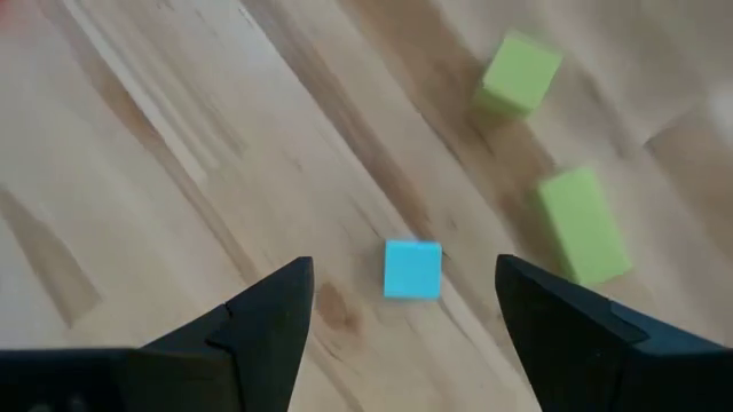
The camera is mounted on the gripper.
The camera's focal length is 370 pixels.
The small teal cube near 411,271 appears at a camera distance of 0.20 metres.
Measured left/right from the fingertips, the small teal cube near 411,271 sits 0.01 metres right.
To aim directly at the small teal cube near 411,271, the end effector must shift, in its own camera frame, down.
